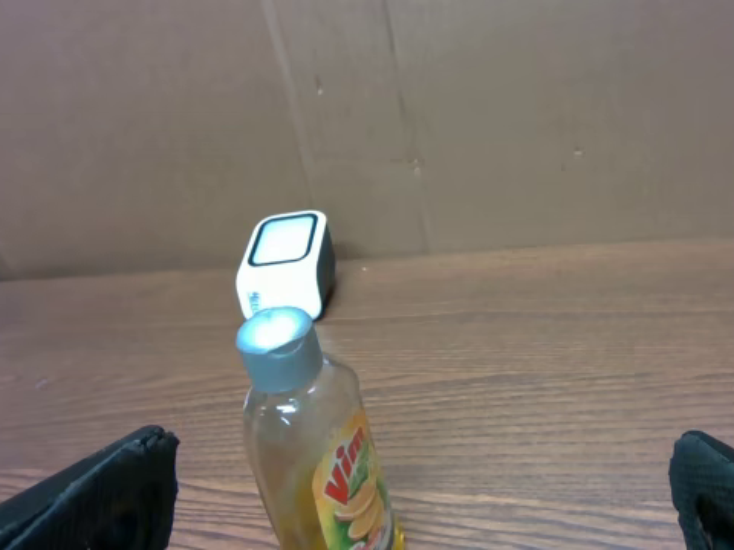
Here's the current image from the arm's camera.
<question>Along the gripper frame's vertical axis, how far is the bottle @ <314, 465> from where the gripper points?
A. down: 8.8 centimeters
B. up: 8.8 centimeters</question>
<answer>A</answer>
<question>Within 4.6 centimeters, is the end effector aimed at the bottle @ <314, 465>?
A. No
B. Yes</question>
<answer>A</answer>
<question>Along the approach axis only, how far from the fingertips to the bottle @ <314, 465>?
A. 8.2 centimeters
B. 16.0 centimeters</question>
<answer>A</answer>
